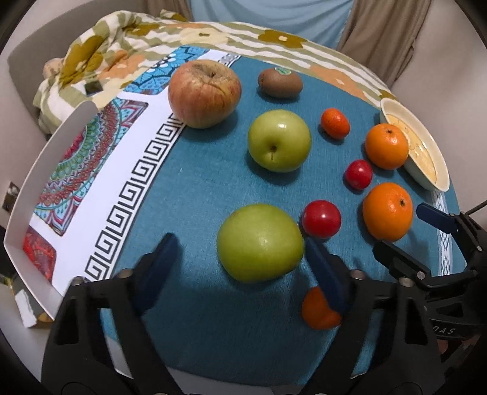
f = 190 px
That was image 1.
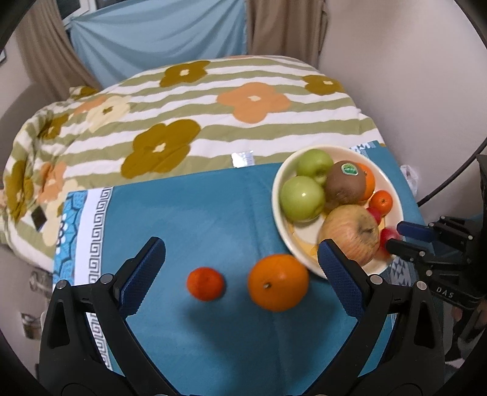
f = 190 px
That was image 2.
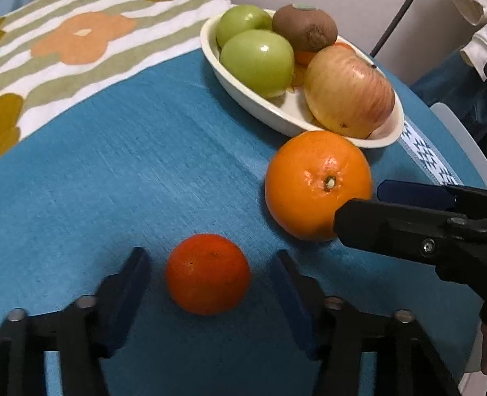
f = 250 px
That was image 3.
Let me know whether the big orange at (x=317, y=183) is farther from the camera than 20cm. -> nope
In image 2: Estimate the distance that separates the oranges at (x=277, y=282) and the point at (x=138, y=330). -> Just about 18.5cm.
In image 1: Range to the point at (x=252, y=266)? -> Somewhere near 9.0cm.
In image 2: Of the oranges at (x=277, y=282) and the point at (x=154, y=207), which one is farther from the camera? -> The point at (x=154, y=207) is more distant.
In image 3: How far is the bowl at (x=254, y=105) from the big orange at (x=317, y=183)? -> Straight line: 7.0cm.
